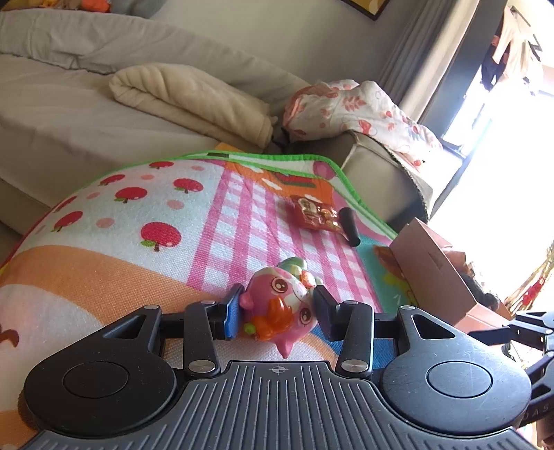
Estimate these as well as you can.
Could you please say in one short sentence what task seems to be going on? The gripper seems to be picking up or placing a small pink object.
how far away is the spot at x=280, y=308 from the camera in this shot
Reply in plain English. Estimated at 11.9 centimeters.
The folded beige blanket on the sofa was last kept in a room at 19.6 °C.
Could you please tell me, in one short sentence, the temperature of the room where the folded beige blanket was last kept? The blanket was last kept in a room at 19.6 °C.
between the spot at pixel x=400, y=302 and the spot at pixel x=285, y=333 which is further from camera
Reply in plain English. The spot at pixel x=400, y=302 is further away.
What's the spatial distance between the spot at pixel x=390, y=162 and the mat at x=104, y=269? Reply in plain English. approx 49.2 centimeters
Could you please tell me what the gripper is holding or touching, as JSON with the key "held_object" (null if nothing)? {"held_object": "small rounded pink object with orange and yellow patches"}
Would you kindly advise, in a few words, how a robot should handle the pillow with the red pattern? Grasp the soft fabric gently.
